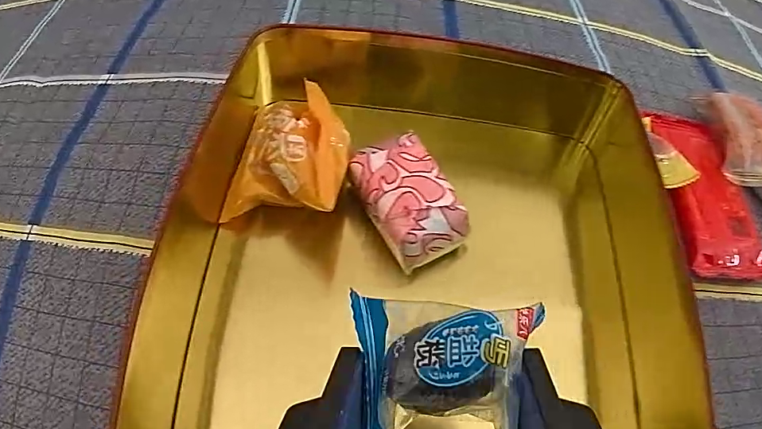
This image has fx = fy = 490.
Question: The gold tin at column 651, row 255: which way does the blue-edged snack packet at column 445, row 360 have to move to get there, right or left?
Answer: right

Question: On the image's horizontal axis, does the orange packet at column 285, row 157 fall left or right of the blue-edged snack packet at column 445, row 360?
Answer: left

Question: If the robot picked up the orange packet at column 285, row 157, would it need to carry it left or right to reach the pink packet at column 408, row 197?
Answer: right

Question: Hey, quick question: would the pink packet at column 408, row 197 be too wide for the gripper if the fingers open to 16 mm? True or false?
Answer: true

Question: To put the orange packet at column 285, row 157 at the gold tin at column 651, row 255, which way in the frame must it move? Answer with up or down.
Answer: down

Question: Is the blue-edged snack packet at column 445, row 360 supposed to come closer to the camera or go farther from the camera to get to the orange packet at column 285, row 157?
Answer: farther

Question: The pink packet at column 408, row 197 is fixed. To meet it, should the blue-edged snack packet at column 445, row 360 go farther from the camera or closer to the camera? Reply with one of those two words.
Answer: farther

